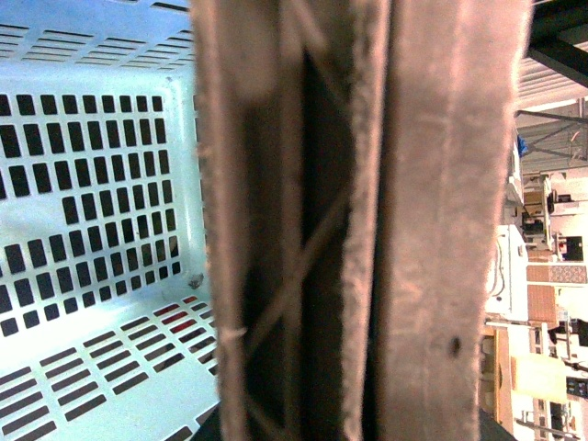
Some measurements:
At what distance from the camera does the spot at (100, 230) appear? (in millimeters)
approx. 128 mm

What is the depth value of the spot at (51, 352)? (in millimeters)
approx. 121 mm

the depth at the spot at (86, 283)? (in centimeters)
approx. 12.9 cm

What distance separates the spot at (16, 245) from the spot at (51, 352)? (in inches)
approx. 1.5 in

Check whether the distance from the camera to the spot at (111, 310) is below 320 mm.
yes

